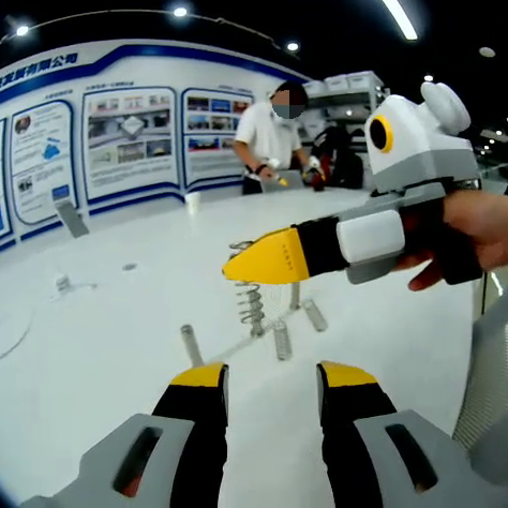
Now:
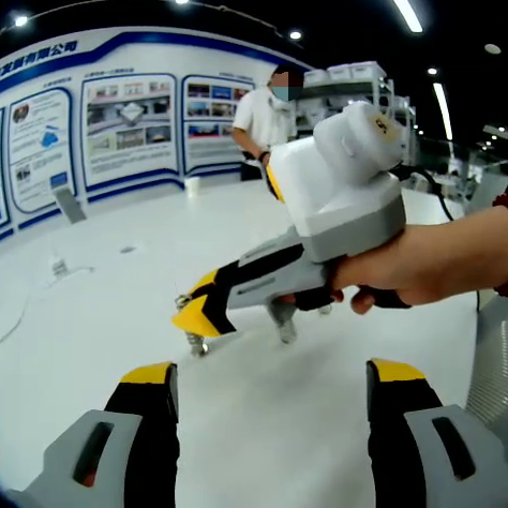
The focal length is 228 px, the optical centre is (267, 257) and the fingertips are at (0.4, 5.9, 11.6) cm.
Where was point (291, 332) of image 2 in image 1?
[287, 350]
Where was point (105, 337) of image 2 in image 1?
[112, 355]
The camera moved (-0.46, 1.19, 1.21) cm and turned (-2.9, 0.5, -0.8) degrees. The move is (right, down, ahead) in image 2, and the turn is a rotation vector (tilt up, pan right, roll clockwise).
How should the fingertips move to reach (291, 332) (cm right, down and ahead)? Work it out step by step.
In image 1: (287, 350)
Lens distortion: small
Without the rotation = (287, 350) rotated by (2.9, -0.5, 0.8) degrees = (283, 337)
Parallax in x = 283 − 291 = -8 px, too small to triangulate
Depth by eye ≈ 22.6 cm
Right of the camera ≈ 2.5 cm
Down from the camera ≈ 7.8 cm
From the fingertips = (right, down, depth) − fingertips = (2.5, 7.8, 22.6) − (0.4, 5.9, 11.6) = (2.1, 1.9, 11.0) cm
Would the fingertips close on that exact spot? no
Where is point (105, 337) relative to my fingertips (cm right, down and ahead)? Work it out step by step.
In image 1: (112, 355)
Lens distortion: too large to triangulate
Depth by eye ≈ 21.1 cm
Right of the camera ≈ -19.5 cm
Down from the camera ≈ 9.6 cm
From the fingertips = (right, down, depth) − fingertips = (-19.5, 9.6, 21.1) − (0.4, 5.9, 11.6) = (-19.9, 3.7, 9.5) cm
Would the fingertips close on that exact spot? no
